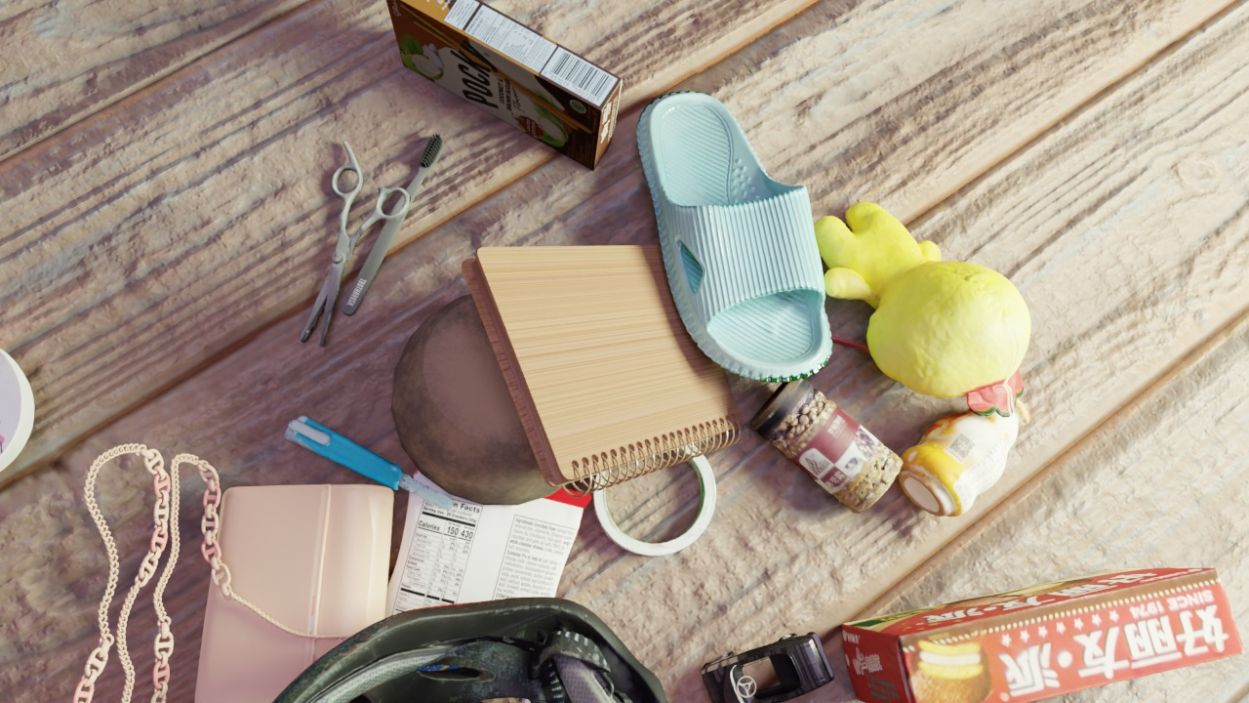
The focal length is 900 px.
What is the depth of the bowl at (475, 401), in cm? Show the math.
Edge pixels: (439, 308), (529, 501)
Real size across the line of sight: about 15.5 cm
Size in the image = sqrt((529 - 439)^2 + (501 - 308)^2) = 213 px
Depth = focal length * real size / size in the image = 900 * 15.5 / 213 = 65.5 cm
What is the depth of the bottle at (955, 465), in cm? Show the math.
Edge pixels: (914, 505), (1019, 400)
Real size across the line of sight: about 11.4 cm
Size in the image = sqrt((1019 - 914)^2 + (505 - 400)^2) = 148 px
Depth = focal length * real size / size in the image = 900 * 11.4 / 148 = 69.3 cm
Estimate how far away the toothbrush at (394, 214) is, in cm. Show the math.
Edge pixels: (437, 133), (342, 311)
Real size across the line of sight: about 16.2 cm
Size in the image = sqrt((437 - 342)^2 + (311 - 133)^2) = 202 px
Depth = focal length * real size / size in the image = 900 * 16.2 / 202 = 72.2 cm
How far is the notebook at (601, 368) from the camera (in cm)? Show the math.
Edge pixels: (547, 246), (638, 477)
Real size across the line of sight: about 17.6 cm
Size in the image = sqrt((638 - 547)^2 + (477 - 246)^2) = 248 px
Depth = focal length * real size / size in the image = 900 * 17.6 / 248 = 63.9 cm
